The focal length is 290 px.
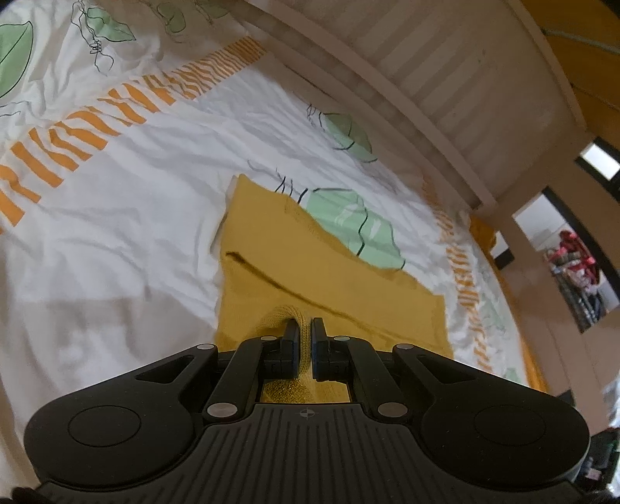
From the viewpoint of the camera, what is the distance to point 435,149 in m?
1.098

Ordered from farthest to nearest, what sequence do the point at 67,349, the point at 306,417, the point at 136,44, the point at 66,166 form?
the point at 136,44
the point at 66,166
the point at 67,349
the point at 306,417

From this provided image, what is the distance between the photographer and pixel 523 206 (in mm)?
1076

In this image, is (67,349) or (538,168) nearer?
(67,349)

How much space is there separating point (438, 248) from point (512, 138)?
33.64 inches

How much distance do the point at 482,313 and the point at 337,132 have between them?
0.646 meters

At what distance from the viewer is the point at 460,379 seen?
7.4 cm

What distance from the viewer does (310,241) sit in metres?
0.372

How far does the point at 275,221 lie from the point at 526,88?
1.328 m

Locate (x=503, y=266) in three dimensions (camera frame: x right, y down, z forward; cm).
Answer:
(87.8, 3.4, 107.1)

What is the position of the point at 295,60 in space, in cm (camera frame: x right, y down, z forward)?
(-3.8, -70.9, 85.3)

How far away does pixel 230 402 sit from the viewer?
6.3 cm

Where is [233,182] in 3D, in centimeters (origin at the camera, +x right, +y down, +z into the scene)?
(-9.2, -9.7, 34.8)

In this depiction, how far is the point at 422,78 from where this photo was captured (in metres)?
0.904

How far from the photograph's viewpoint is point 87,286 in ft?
0.542

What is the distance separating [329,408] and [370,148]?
89.5 centimetres

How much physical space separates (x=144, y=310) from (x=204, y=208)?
5.21 inches

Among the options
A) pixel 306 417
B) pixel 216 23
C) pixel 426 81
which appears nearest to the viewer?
pixel 306 417

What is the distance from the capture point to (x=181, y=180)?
284mm

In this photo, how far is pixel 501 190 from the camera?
1.197 meters

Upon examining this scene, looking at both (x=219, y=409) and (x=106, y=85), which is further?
(x=106, y=85)

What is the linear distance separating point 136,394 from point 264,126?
546 mm

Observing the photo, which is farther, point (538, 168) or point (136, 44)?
point (538, 168)
